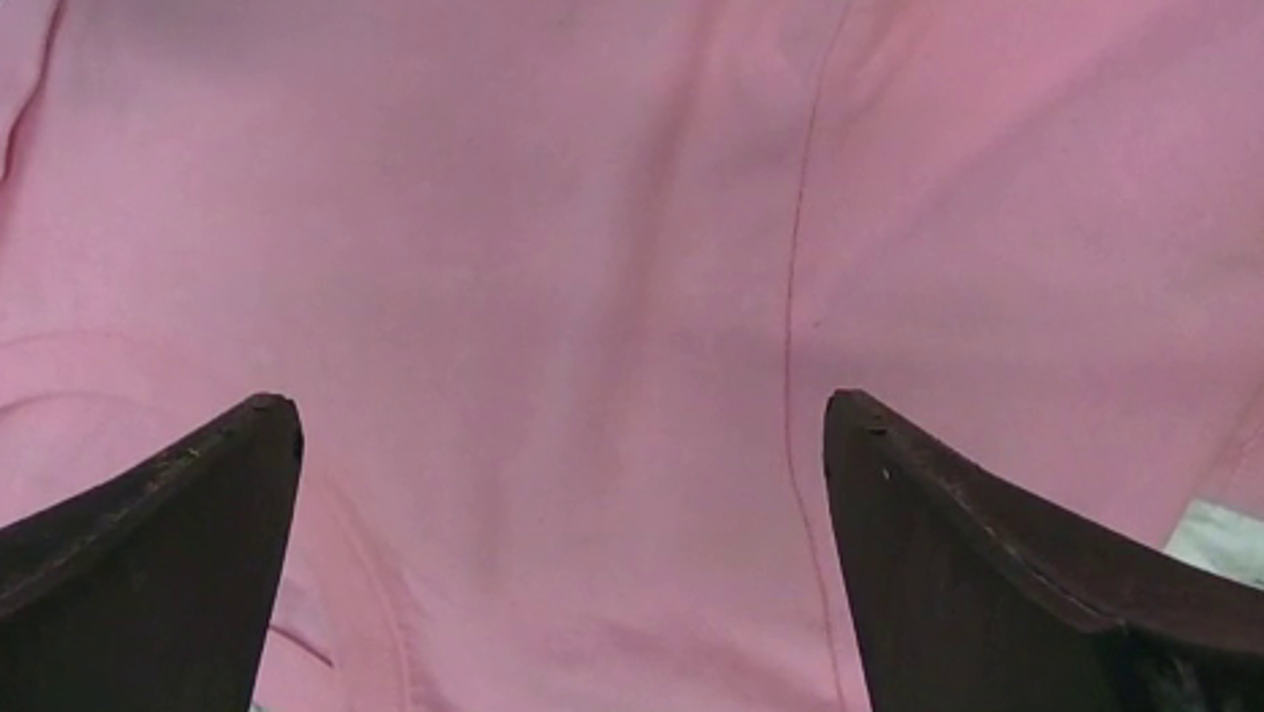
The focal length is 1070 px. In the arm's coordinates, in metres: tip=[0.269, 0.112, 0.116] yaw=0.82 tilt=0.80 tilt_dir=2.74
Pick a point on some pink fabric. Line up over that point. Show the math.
Pink fabric: at (553, 66)
Spot straight below the gripper: (716, 308)
Offset right in the picture ≈ -0.038 m
Offset up in the picture ≈ 0.054 m
Picture right, in the arm's axes = (cos(yaw), sin(yaw)) = (cos(0.82), sin(0.82)) = (0.682, 0.731)
Picture up, in the arm's axes = (-sin(yaw), cos(yaw)) = (-0.731, 0.682)
Move = offset right · picture right + offset up · picture up = -0.038 · (0.682, 0.731) + 0.054 · (-0.731, 0.682) = (-0.065, 0.009) m
Target = tip + move = (0.269, 0.112) + (-0.065, 0.009) = (0.204, 0.121) m
Distance to move = √((-0.065)² + 0.009²) = 0.066 m
Lined up before the move (within 0.02 m)? 0.066 ≥ 0.02, so no
